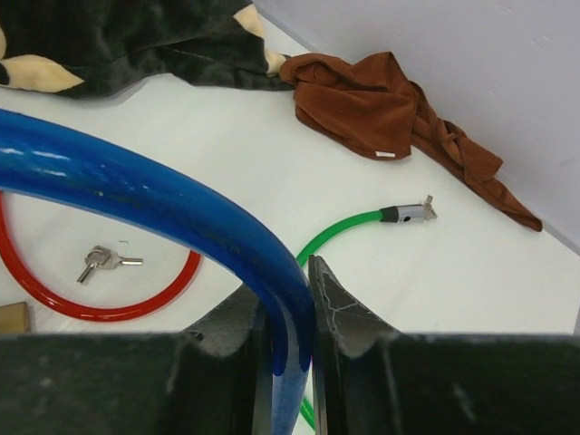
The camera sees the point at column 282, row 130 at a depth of 51.7 centimetres.
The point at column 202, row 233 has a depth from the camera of 7.9 centimetres.
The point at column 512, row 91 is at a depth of 49.7 centimetres.
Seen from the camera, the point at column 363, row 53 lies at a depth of 58.4 centimetres.
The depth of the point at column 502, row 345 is 3.3 centimetres.
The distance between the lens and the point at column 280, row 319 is 9.7 centimetres.
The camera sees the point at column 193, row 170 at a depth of 45.9 centimetres.
